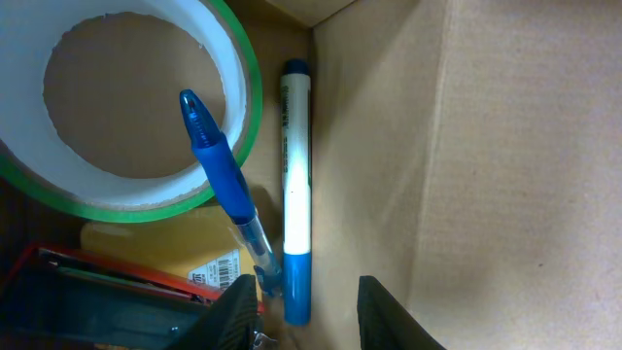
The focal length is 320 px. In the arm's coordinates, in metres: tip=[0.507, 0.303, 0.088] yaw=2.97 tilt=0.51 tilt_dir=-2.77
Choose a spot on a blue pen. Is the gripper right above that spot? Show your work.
Blue pen: at (210, 145)
Going straight down, the gripper lands at: (264, 240)
Offset right in the picture ~ -0.025 m
Offset up in the picture ~ 0.043 m
Picture right, in the arm's axes = (cos(yaw), sin(yaw)) = (cos(2.97), sin(2.97)) = (-0.985, 0.171)
Picture up, in the arm's axes = (-sin(yaw), cos(yaw)) = (-0.171, -0.985)
Move = offset right * picture right + offset up * picture up = -0.025 * (-0.985, 0.171) + 0.043 * (-0.171, -0.985) = (0.017, -0.047) m
Target = tip + move = (0.507, 0.303) + (0.017, -0.047) = (0.524, 0.256) m
Length of the move = sqrt(0.017**2 + (-0.047)**2) = 0.050 m
Lined up (within 0.02 m)? 0.050 >= 0.02, so no
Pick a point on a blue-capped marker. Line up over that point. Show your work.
Blue-capped marker: at (294, 79)
Going straight down, the gripper lands at: (264, 240)
Offset right in the picture ~ 0.028 m
Offset up in the picture ~ 0.071 m
Picture right, in the arm's axes = (cos(yaw), sin(yaw)) = (cos(2.97), sin(2.97)) = (-0.985, 0.171)
Picture up, in the arm's axes = (-sin(yaw), cos(yaw)) = (-0.171, -0.985)
Move = offset right * picture right + offset up * picture up = 0.028 * (-0.985, 0.171) + 0.071 * (-0.171, -0.985) = (-0.040, -0.065) m
Target = tip + move = (0.507, 0.303) + (-0.040, -0.065) = (0.467, 0.238) m
Length of the move = sqrt((-0.040)**2 + (-0.065)**2) = 0.076 m
Lined up before moving (within 0.02 m)? 0.076 >= 0.02, so no
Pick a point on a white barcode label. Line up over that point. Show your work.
White barcode label: at (219, 272)
Going straight down, the gripper lands at: (264, 240)
Offset right in the picture ~ -0.014 m
Offset up in the picture ~ -0.025 m
Picture right, in the arm's axes = (cos(yaw), sin(yaw)) = (cos(2.97), sin(2.97)) = (-0.985, 0.171)
Picture up, in the arm's axes = (-sin(yaw), cos(yaw)) = (-0.171, -0.985)
Move = offset right * picture right + offset up * picture up = -0.014 * (-0.985, 0.171) + (-0.025) * (-0.171, -0.985) = (0.018, 0.022) m
Target = tip + move = (0.507, 0.303) + (0.018, 0.022) = (0.525, 0.325) m
Length of the move = sqrt(0.018**2 + 0.022**2) = 0.028 m
Lined up before moving (within 0.02 m)? 0.028 >= 0.02, so no
